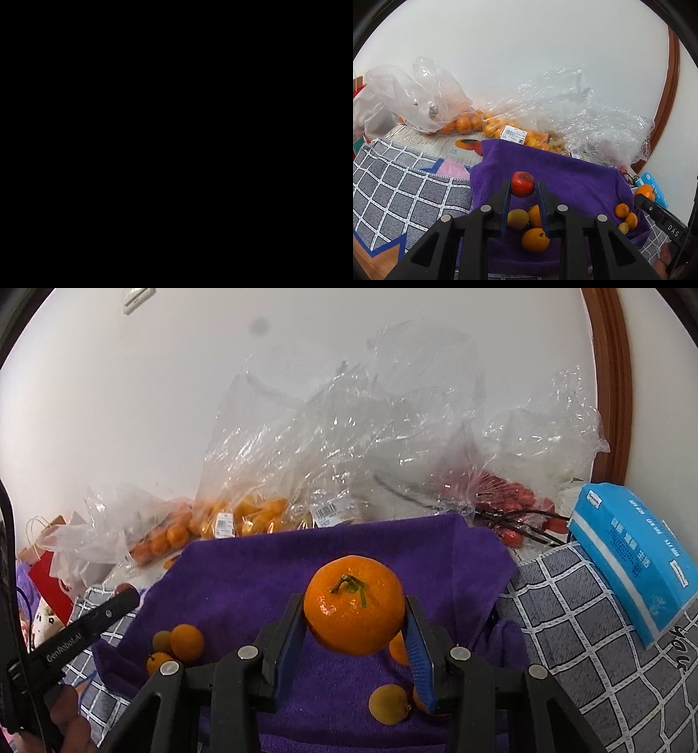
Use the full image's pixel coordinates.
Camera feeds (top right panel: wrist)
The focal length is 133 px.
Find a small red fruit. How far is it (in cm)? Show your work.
Position in the image: (523, 184)
Endpoints: (522, 171), (522, 198)
Size in pixels = 198 - 171 = 27 px
Physical size ≈ 2.4 cm
Depth = focal length × physical size / size in pixels = 133 × 2.4 / 27 = 11.8 cm
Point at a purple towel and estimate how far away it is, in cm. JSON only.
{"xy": [568, 172], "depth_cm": 27.3}
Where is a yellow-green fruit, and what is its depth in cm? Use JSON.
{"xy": [518, 219], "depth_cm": 13.8}
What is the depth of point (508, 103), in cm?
28.9
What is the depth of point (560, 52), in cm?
28.5
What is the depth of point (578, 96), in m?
0.312
